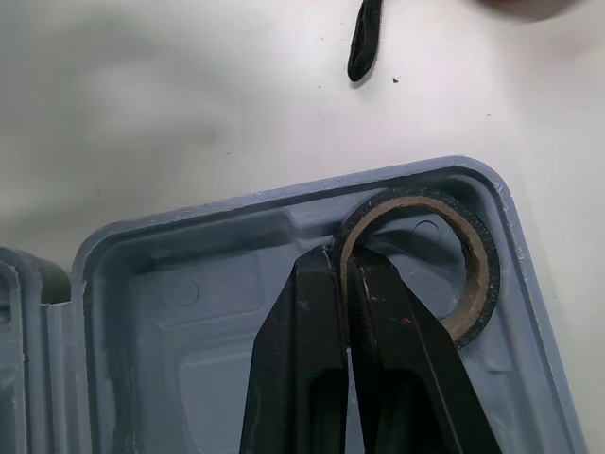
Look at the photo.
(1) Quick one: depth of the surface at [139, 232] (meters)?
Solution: 0.098 m, roughly.
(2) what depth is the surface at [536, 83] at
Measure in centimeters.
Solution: Approximately 11.7 cm.
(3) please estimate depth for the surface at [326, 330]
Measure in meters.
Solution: Roughly 0.063 m from the viewpoint.
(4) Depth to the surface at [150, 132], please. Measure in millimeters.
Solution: 125 mm, roughly.
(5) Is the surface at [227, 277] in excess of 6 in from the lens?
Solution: No.
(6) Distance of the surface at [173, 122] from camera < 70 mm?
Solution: No.
